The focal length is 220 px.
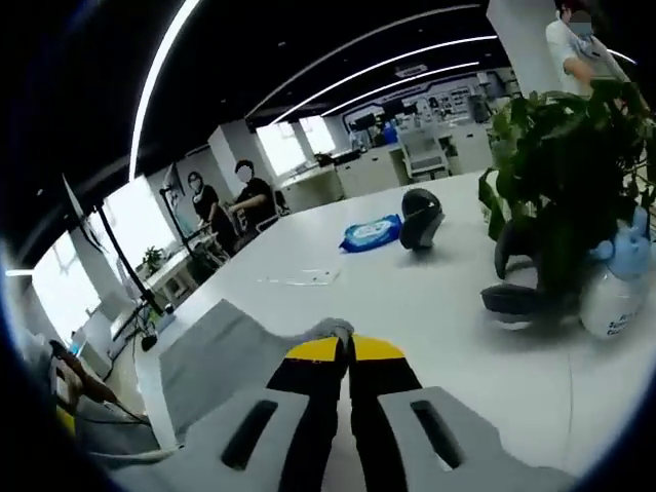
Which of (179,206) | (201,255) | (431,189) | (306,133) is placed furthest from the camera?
(306,133)

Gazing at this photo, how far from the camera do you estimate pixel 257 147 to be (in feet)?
14.507

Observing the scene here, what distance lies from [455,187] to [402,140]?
203.5 centimetres

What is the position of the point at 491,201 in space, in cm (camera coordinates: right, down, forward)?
(30.2, -8.0, 31.3)

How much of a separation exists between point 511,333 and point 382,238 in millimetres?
394

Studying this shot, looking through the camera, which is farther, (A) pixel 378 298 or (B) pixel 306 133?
(B) pixel 306 133

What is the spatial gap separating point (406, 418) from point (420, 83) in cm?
705.4

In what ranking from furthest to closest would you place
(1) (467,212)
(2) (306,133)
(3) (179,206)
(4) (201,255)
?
(2) (306,133), (4) (201,255), (3) (179,206), (1) (467,212)

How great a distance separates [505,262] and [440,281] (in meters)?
0.125

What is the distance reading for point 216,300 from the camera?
2.267ft

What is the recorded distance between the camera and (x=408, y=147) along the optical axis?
2.318 meters

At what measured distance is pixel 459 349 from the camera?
226 mm

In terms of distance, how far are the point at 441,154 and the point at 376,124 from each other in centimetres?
371.3

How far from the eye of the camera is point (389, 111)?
5.060 m

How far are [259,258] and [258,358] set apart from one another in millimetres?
563

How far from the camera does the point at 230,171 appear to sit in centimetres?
420.0

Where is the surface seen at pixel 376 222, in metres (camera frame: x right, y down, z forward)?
(0.144, -0.070, 0.633)

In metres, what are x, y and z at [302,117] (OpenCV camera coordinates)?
(-0.831, -3.900, 5.755)

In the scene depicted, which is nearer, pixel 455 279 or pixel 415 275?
pixel 455 279

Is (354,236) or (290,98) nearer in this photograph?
(354,236)

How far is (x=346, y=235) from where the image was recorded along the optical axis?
24.59 inches

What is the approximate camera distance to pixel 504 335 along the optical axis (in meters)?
0.199

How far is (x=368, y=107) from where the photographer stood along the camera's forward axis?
563.0 cm
